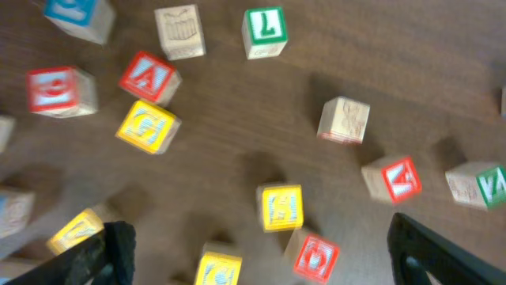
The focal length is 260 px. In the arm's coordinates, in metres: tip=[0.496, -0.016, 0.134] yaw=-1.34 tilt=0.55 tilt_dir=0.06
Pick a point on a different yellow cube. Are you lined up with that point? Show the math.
Different yellow cube: at (148, 130)
Spot straight below the gripper: (235, 192)
Offset right in the picture ≈ -0.070 m
Offset up in the picture ≈ 0.052 m
Picture right, in the arm's axes = (cos(yaw), sin(yaw)) = (cos(-1.34), sin(-1.34)) = (0.229, -0.973)
Picture up, in the arm's axes = (-sin(yaw), cos(yaw)) = (0.973, 0.229)
Move = offset right × picture right + offset up × picture up = -0.070 × (0.229, -0.973) + 0.052 × (0.973, 0.229) = (0.035, 0.080) m
New position = tip + move = (0.496, -0.016) + (0.035, 0.080) = (0.531, 0.064) m
Length of the move = √(0.035² + 0.080²) = 0.087 m
Lined up (within 0.02 m)? 0.087 ≥ 0.02, so no
